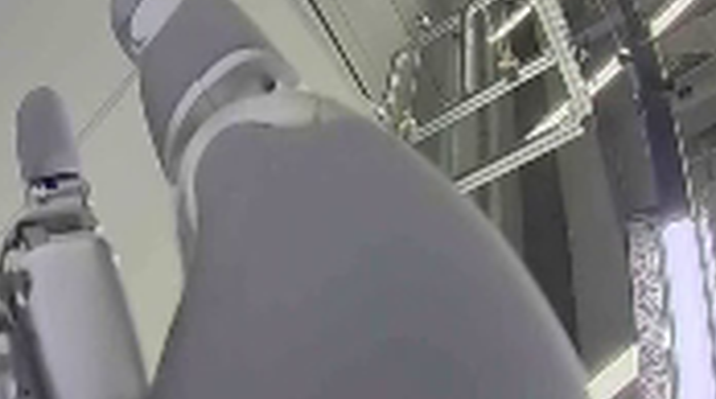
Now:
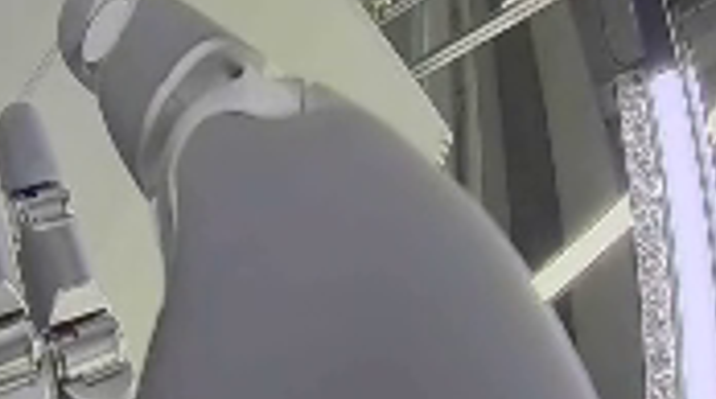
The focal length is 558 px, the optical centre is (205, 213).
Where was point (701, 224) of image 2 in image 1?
[708, 373]
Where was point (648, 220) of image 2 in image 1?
[654, 369]
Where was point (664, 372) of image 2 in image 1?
out of view
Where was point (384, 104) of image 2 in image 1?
hidden
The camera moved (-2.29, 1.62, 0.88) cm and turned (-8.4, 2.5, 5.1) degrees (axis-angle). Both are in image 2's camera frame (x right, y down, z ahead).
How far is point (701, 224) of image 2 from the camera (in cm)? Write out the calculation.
Match in image 1: (708, 373)
Lens distortion: too large to triangulate
Depth by eye ≈ 50.4 cm
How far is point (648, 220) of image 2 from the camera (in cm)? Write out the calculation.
Match in image 1: (654, 369)
Lens distortion: too large to triangulate
Depth by eye ≈ 55.2 cm
